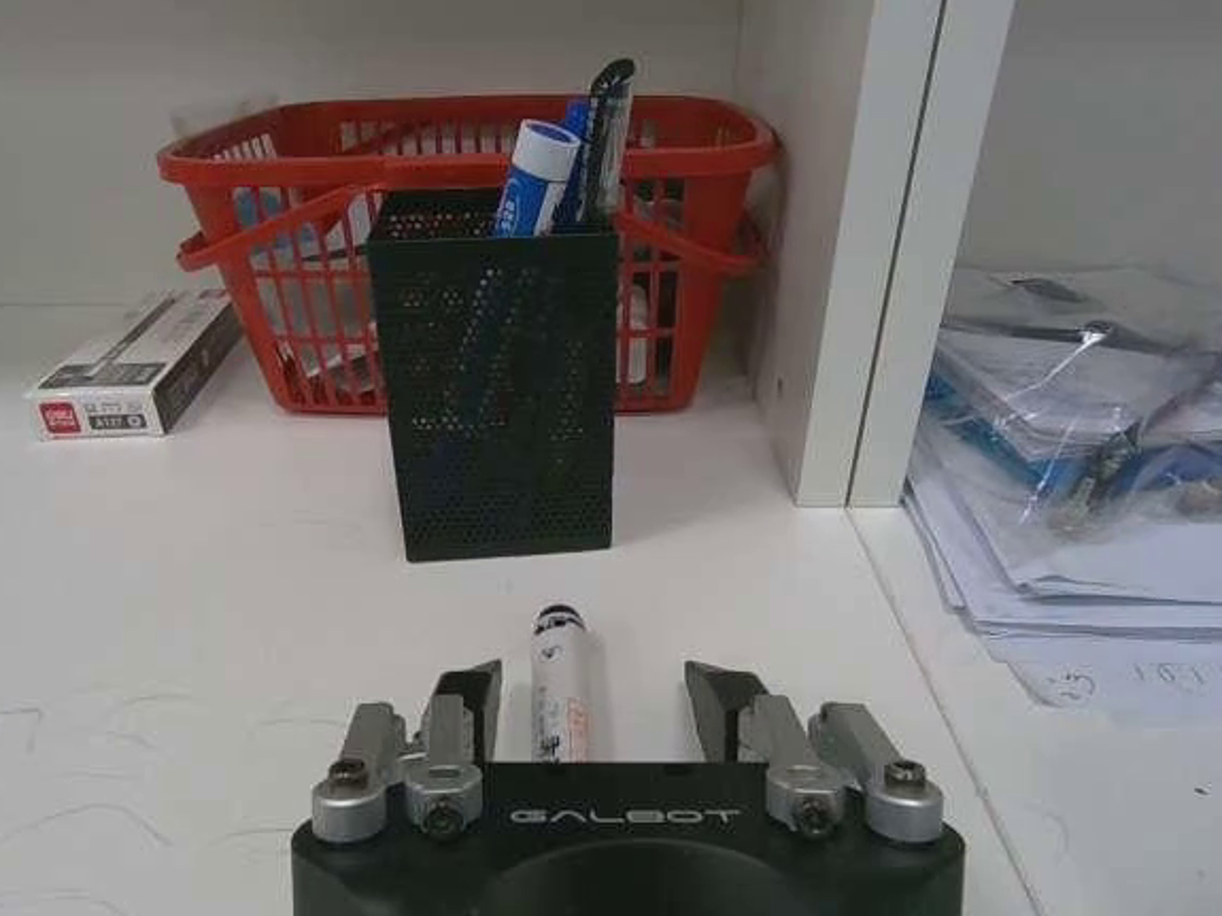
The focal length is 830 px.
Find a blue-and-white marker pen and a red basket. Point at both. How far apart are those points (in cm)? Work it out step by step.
Blue-and-white marker pen: at (545, 151), depth ≈ 21.8 cm
Red basket: at (283, 183), depth ≈ 30.8 cm
Difference across the image ≈ 10.2 cm
Depth difference = 30.8 - 21.8 = 9.0 cm
Total distance = √(difference across the image² + depth difference²) = √(10.2² + 9.0²) = 13.6 cm
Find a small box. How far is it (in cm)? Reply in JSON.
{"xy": [128, 385], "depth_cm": 36.5}
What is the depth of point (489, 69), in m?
0.450
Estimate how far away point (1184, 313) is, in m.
0.415
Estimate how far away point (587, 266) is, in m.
0.238
